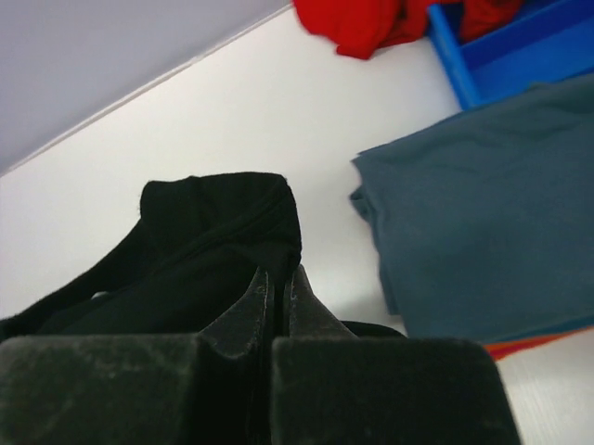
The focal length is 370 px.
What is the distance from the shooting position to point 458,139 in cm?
36.7

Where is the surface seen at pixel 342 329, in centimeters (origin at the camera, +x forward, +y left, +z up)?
(8.3, -1.0, -2.4)

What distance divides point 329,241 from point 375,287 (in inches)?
3.43

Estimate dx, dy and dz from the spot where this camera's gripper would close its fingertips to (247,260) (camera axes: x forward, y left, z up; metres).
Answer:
(0.003, 0.016, 0.004)

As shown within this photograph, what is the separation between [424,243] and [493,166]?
0.328 feet

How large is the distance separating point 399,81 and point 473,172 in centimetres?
20.5

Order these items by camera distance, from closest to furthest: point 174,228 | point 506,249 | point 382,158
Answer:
point 174,228 → point 506,249 → point 382,158

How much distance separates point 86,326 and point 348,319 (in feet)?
1.085

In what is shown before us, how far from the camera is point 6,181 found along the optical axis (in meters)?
0.820

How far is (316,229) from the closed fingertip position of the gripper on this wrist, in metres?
0.358

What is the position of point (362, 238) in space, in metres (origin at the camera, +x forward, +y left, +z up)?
(0.479, -0.082, -0.019)

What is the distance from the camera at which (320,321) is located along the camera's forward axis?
0.088 metres

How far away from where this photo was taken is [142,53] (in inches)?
24.96

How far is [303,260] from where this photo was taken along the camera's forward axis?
50.5 cm

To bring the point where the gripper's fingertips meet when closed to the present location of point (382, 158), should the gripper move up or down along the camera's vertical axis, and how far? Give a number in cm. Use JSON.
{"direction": "up", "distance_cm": 9.2}

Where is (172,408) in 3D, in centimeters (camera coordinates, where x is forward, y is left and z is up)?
(3.2, 1.1, -1.6)

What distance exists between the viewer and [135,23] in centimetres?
57.8

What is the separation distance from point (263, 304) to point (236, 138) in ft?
1.712

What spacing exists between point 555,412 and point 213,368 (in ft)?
1.506

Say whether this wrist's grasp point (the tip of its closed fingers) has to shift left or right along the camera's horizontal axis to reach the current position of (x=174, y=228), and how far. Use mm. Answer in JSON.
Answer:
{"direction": "left", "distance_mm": 53}

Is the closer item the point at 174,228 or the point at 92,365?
the point at 92,365

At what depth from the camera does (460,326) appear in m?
0.344

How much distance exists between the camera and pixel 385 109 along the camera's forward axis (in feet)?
1.637

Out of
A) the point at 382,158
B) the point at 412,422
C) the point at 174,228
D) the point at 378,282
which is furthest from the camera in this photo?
the point at 378,282

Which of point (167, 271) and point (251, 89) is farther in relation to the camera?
point (251, 89)

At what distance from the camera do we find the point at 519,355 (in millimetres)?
388

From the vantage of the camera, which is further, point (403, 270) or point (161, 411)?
point (403, 270)
